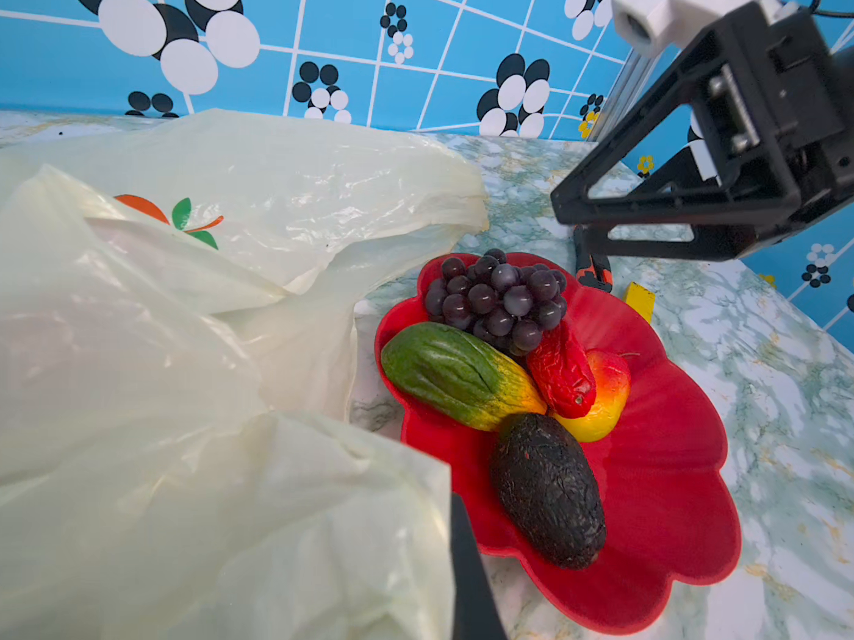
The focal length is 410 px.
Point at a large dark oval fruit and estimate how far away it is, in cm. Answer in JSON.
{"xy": [540, 472], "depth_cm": 23.3}
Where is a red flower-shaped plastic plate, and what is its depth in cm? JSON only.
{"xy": [674, 533], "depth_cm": 24.2}
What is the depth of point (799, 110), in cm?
14.4
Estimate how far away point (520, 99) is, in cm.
70.6
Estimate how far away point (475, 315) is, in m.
0.278
